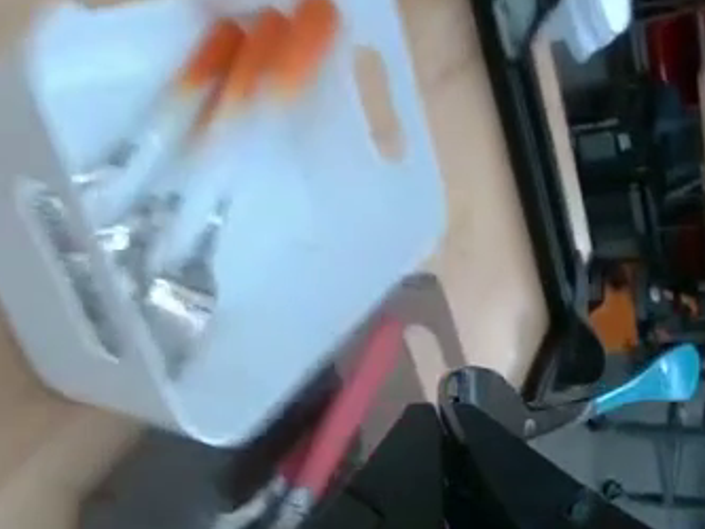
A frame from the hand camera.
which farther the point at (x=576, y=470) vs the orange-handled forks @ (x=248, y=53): the point at (x=576, y=470)
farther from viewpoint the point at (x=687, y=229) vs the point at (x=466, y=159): the point at (x=687, y=229)
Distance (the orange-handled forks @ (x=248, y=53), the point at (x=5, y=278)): 154 millimetres
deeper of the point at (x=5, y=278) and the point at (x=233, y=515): the point at (x=233, y=515)
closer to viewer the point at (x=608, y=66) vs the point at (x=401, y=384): the point at (x=401, y=384)
